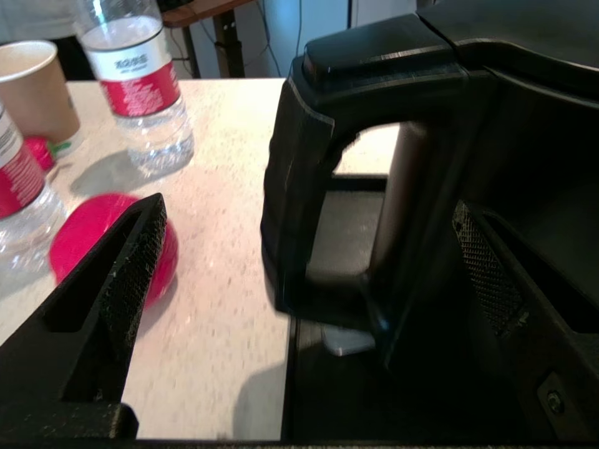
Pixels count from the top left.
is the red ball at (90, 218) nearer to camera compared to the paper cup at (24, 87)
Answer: Yes
